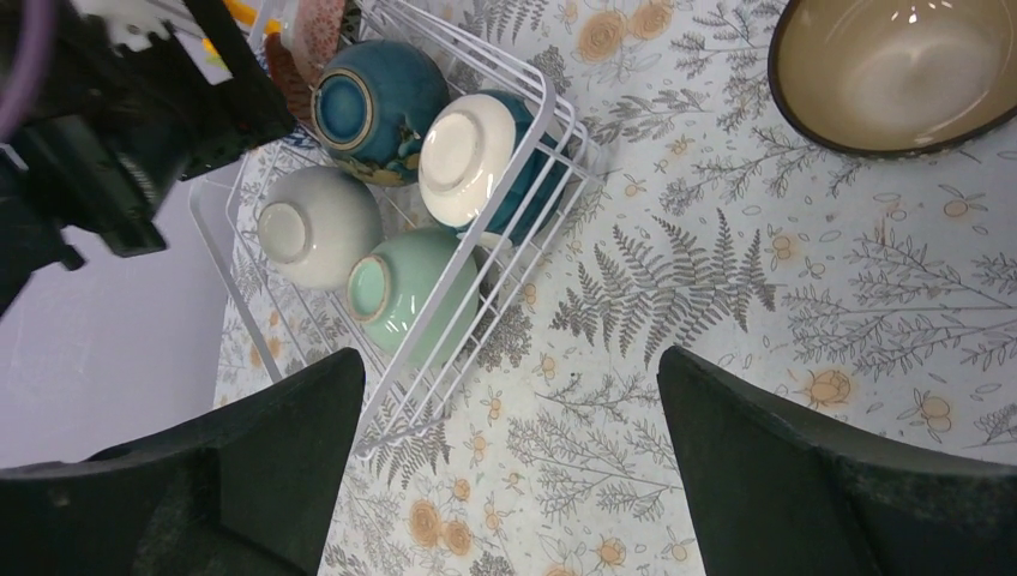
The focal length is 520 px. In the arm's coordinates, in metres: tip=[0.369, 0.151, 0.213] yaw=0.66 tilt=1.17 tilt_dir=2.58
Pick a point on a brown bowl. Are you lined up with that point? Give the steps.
Brown bowl: at (891, 71)
Going straight down, the gripper lands at: (734, 369)
Offset right in the image ≈ 0.094 m
Offset up in the image ≈ 0.149 m
Image right, in the arm's axes = (cos(yaw), sin(yaw)) = (cos(0.66), sin(0.66)) = (0.790, 0.613)
Image up, in the arm's axes = (-sin(yaw), cos(yaw)) = (-0.613, 0.790)
Move = offset right * image right + offset up * image up = 0.094 * (0.790, 0.613) + 0.149 * (-0.613, 0.790) = (-0.017, 0.175) m
Goal = tip + move = (0.369, 0.151) + (-0.017, 0.175) = (0.352, 0.326) m
Distance to move = sqrt((-0.017)^2 + 0.175^2) = 0.176 m
Lined up (within 0.02 m)? 0.176 >= 0.02, so no
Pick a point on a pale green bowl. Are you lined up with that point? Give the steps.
Pale green bowl: at (393, 279)
Going straight down, the gripper lands at: (734, 369)
Offset right in the image ≈ -0.211 m
Offset up in the image ≈ 0.069 m
Image right, in the arm's axes = (cos(yaw), sin(yaw)) = (cos(0.66), sin(0.66)) = (0.790, 0.613)
Image up, in the arm's axes = (-sin(yaw), cos(yaw)) = (-0.613, 0.790)
Move = offset right * image right + offset up * image up = -0.211 * (0.790, 0.613) + 0.069 * (-0.613, 0.790) = (-0.209, -0.075) m
Goal = tip + move = (0.369, 0.151) + (-0.209, -0.075) = (0.160, 0.076) m
Distance to move = sqrt((-0.209)^2 + (-0.075)^2) = 0.222 m
Lined up (within 0.02 m)? 0.222 >= 0.02, so no
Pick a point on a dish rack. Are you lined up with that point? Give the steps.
Dish rack: at (408, 402)
Going straight down, the gripper lands at: (734, 369)
Offset right in the image ≈ -0.293 m
Offset up in the image ≈ -0.025 m
Image right, in the arm's axes = (cos(yaw), sin(yaw)) = (cos(0.66), sin(0.66)) = (0.790, 0.613)
Image up, in the arm's axes = (-sin(yaw), cos(yaw)) = (-0.613, 0.790)
Move = offset right * image right + offset up * image up = -0.293 * (0.790, 0.613) + (-0.025) * (-0.613, 0.790) = (-0.216, -0.199) m
Goal = tip + move = (0.369, 0.151) + (-0.216, -0.199) = (0.153, -0.048) m
Distance to move = sqrt((-0.216)^2 + (-0.199)^2) = 0.294 m
Lined up (within 0.02 m)? 0.294 >= 0.02, so no
